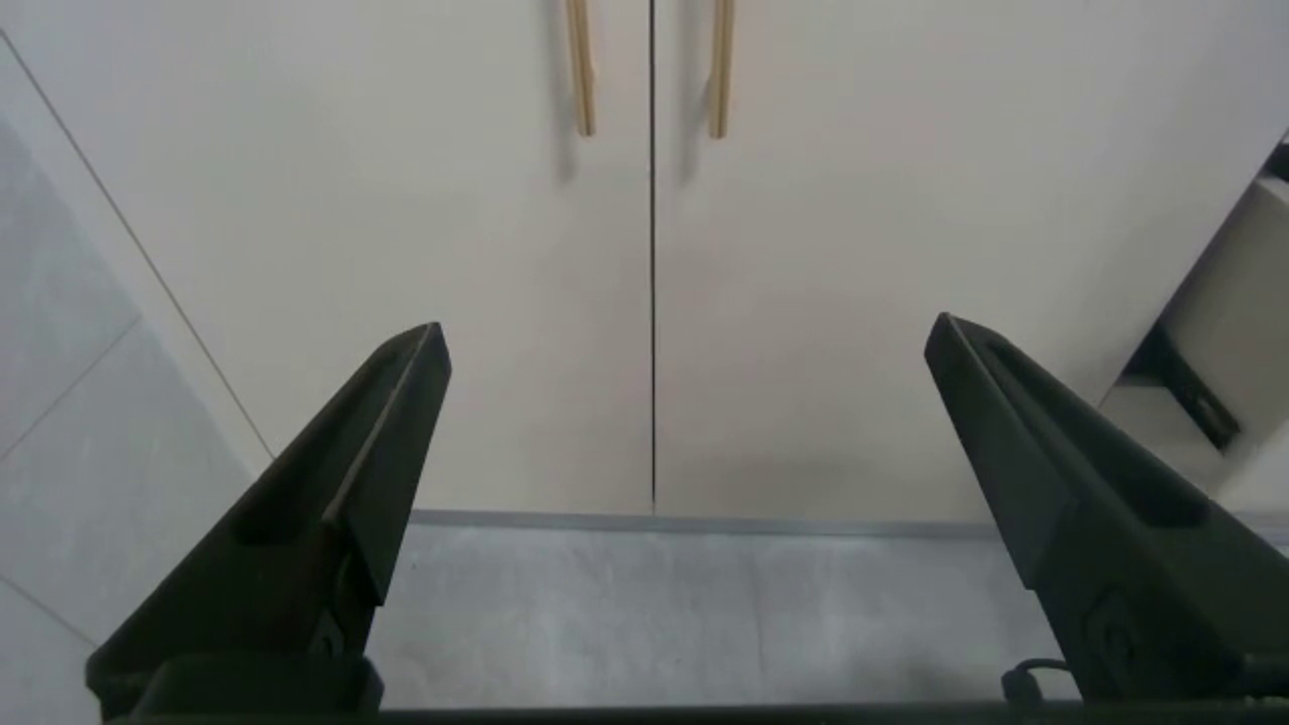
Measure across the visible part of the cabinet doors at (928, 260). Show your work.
Actual size ≈ 38.8 cm
Opposite edges: (657, 260), (1195, 260)
Size in pixels = 1195 − 657 = 538 px
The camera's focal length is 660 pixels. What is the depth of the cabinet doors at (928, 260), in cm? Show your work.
Depth = focal length × actual size / size in pixels = 660 × 38.8 / 538 = 47.6 cm
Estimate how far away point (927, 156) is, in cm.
41.5
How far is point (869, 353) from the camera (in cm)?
53.2
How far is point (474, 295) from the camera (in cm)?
49.1
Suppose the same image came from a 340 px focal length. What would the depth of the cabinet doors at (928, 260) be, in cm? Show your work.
Depth = focal length × actual size / size in pixels = 340 × 38.8 / 538 = 24.5 cm
